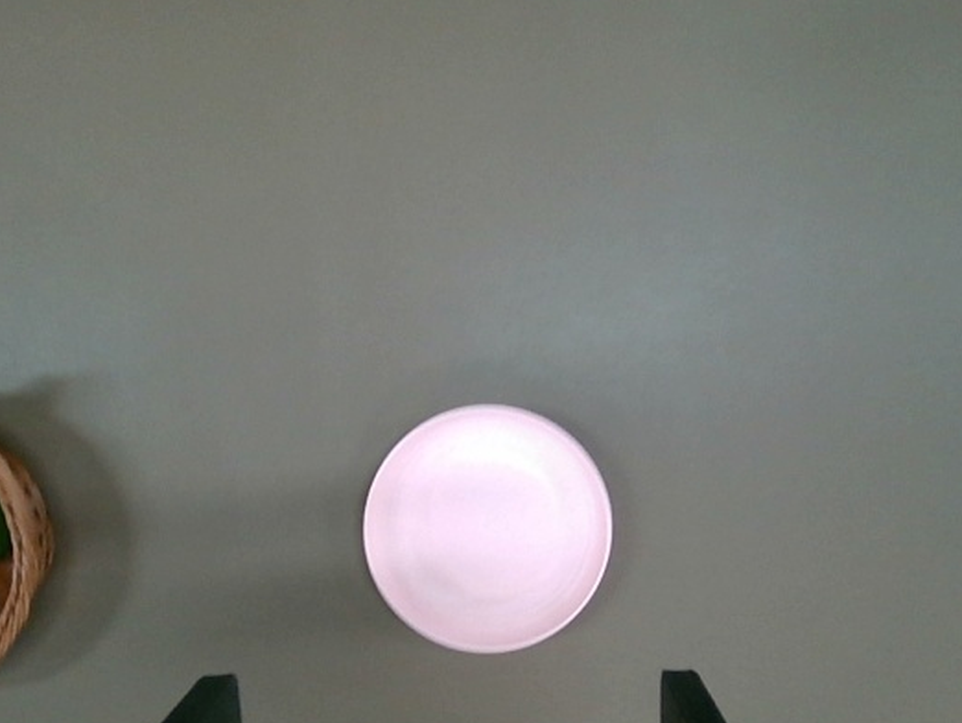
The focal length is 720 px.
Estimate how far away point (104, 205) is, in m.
0.58
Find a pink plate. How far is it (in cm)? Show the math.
Position in the image: (487, 519)
Edges: (363, 529), (610, 529)
Size in pixels = 610 - 363 = 247 px
True size ~ 19.7 cm
Depth = focal length * true size / size in pixels = 720 * 19.7 / 247 = 57.4 cm
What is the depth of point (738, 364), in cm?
58.0
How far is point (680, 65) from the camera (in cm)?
56.7
